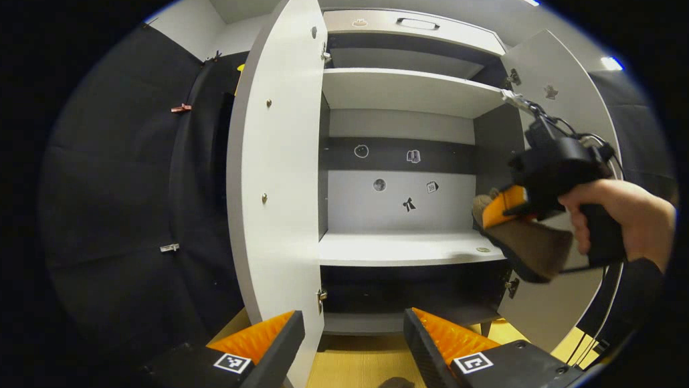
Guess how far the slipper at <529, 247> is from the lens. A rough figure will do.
11cm
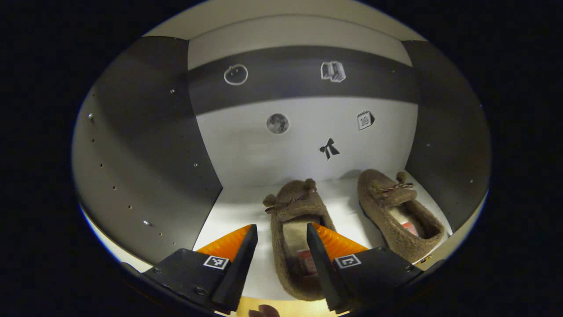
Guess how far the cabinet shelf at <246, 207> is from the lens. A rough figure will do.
26cm
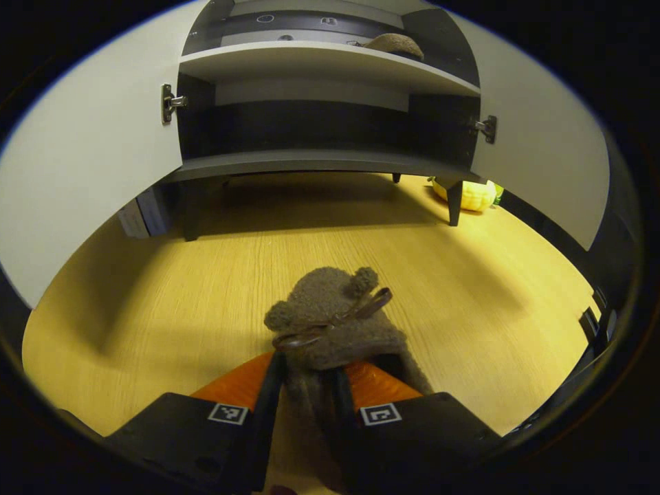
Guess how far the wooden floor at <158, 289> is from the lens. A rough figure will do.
21cm
